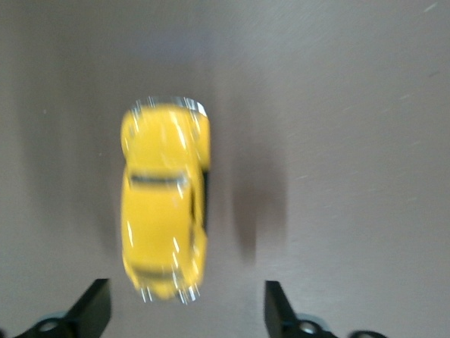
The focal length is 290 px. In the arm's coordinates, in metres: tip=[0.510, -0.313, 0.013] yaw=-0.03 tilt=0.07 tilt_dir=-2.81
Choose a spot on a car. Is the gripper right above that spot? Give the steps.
Car: pixel (166, 143)
Going straight down, the gripper lands at: (193, 276)
Offset right in the image ≈ -0.007 m
Offset up in the image ≈ 0.081 m
Image right, in the arm's axes = (cos(yaw), sin(yaw)) = (cos(-0.03), sin(-0.03)) = (1.000, -0.030)
Image up, in the arm's axes = (-sin(yaw), cos(yaw)) = (0.030, 1.000)
Move = offset right × image right + offset up × image up = -0.007 × (1.000, -0.030) + 0.081 × (0.030, 1.000) = (-0.005, 0.081) m
New position = tip + move = (0.510, -0.313) + (-0.005, 0.081) = (0.505, -0.232) m
Length of the move = √((-0.005)² + 0.081²) = 0.081 m
Lined up (within 0.02 m)? 0.081 ≥ 0.02, so no
